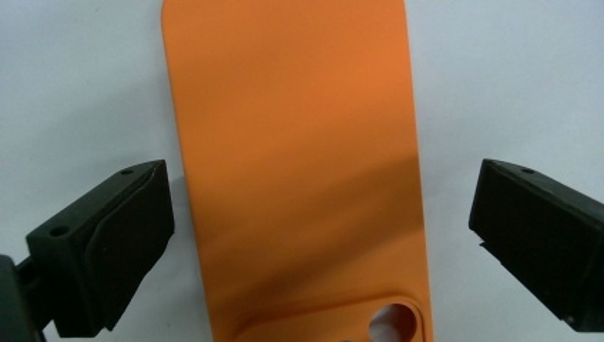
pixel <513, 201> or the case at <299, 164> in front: pixel <513, 201>
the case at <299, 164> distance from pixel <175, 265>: 5.7 centimeters
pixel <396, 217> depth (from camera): 10.5 centimeters
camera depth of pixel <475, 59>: 11.6 centimeters
